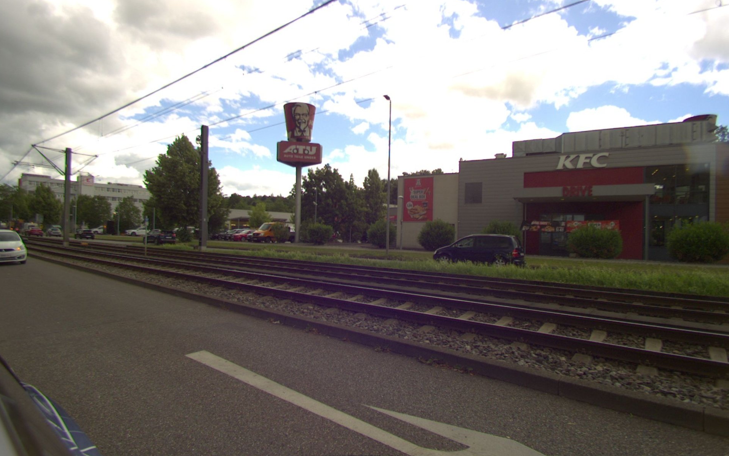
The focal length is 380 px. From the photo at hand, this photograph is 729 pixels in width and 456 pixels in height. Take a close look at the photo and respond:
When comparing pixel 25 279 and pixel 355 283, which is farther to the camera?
pixel 25 279

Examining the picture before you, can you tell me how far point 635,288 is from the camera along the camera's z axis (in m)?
9.17

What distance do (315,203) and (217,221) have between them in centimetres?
2095

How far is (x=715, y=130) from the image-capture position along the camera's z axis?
1092 inches

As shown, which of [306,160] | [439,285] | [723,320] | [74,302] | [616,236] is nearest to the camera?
[723,320]

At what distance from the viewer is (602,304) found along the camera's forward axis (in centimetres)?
744

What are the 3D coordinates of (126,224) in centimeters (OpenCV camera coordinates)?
(-4412, -59, 6974)

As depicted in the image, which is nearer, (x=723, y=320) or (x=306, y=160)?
(x=723, y=320)

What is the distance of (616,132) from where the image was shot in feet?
96.9

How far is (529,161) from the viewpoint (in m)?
31.0

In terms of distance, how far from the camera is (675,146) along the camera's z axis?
86.8 ft

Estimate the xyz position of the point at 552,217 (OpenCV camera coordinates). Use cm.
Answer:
(1428, -75, 2913)

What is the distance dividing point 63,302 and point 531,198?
2567 cm

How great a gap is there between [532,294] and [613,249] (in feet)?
57.2

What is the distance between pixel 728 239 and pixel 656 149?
9.97 meters

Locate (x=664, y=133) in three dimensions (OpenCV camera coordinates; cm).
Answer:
(2188, -669, 2806)

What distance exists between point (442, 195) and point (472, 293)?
26.2 metres

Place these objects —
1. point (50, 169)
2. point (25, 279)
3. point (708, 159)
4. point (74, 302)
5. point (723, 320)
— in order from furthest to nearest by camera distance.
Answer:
point (50, 169) > point (708, 159) > point (25, 279) > point (74, 302) > point (723, 320)

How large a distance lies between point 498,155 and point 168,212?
116 feet

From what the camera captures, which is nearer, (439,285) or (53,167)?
(439,285)

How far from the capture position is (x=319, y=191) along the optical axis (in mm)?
41071

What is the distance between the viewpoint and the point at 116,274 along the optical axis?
39.2 feet

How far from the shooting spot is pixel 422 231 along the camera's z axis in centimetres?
2884
